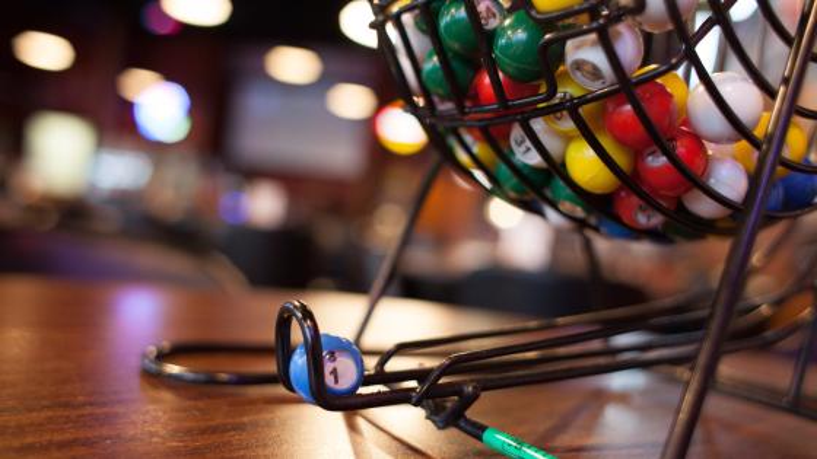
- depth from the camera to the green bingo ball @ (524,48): 28.4 cm
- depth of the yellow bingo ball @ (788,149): 31.5 cm
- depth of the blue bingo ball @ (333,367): 27.8 cm
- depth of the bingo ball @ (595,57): 27.2 cm
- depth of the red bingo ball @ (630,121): 28.3 cm
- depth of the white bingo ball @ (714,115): 28.5 cm
